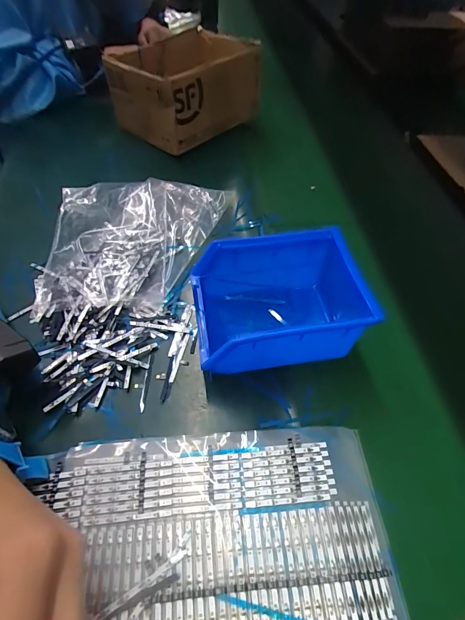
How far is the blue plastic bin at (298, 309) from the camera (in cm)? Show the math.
Edges: (198, 337), (384, 314)
True span ≈ 16.9 cm
Span in pixels = sqrt((384 - 198)^2 + (337 - 314)^2) = 187 px
Focal length ≈ 340 px
Distance = focal length * true span / span in pixels = 340 * 16.9 / 187 = 30.7 cm
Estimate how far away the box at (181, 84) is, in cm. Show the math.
Edges: (109, 91), (260, 92)
True span ≈ 24.7 cm
Span in pixels = sqrt((260 - 109)^2 + (92 - 91)^2) = 151 px
Distance = focal length * true span / span in pixels = 340 * 24.7 / 151 = 55.6 cm
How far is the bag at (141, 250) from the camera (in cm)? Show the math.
Edges: (33, 322), (224, 194)
True span ≈ 26.2 cm
Span in pixels = sqrt((224 - 33)^2 + (322 - 194)^2) = 230 px
Distance = focal length * true span / span in pixels = 340 * 26.2 / 230 = 38.7 cm
